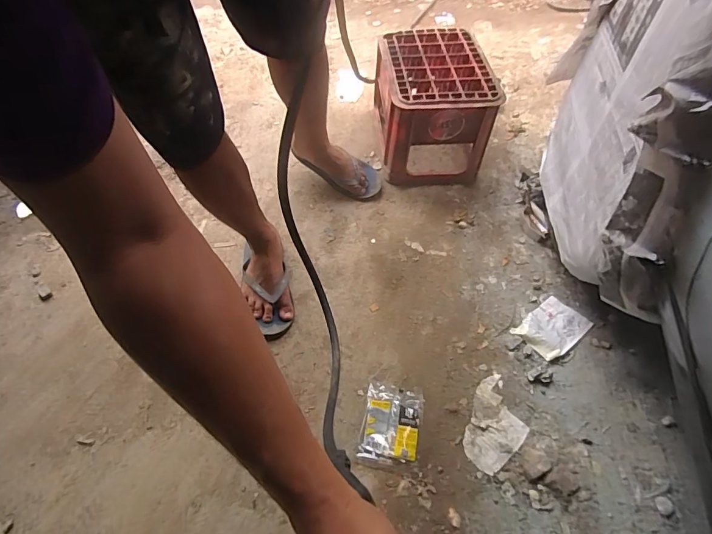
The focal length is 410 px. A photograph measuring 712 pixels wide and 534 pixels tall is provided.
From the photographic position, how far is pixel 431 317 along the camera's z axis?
0.969 metres

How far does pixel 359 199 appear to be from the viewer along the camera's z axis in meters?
1.179

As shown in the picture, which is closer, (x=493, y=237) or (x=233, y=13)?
(x=233, y=13)

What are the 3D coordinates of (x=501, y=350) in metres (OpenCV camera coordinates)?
(0.309, 0.180, 0.926)

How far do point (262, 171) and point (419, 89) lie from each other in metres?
0.500

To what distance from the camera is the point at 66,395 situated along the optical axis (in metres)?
0.827

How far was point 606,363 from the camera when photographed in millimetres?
912

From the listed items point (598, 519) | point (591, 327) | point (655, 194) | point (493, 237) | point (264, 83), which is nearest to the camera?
point (655, 194)

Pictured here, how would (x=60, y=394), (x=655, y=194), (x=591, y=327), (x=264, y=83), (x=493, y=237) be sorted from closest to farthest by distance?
(x=655, y=194) → (x=60, y=394) → (x=591, y=327) → (x=493, y=237) → (x=264, y=83)

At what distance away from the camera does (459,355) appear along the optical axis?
91.4cm

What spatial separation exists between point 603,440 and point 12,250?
1.466m

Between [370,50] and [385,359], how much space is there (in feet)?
4.917

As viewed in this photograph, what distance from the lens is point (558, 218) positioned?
1022 mm

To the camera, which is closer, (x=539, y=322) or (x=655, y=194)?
(x=655, y=194)

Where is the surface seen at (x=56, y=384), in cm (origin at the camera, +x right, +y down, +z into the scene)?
(-64.9, 25.4, 84.0)

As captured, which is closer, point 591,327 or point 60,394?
point 60,394

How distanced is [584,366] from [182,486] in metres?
0.833

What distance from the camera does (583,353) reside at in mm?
924

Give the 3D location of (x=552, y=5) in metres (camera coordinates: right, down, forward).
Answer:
(0.890, -1.201, 1.996)

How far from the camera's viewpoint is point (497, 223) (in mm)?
1146

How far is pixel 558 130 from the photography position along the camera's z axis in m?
1.113

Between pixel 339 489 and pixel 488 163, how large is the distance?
1145 mm

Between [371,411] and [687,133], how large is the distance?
2.155 feet
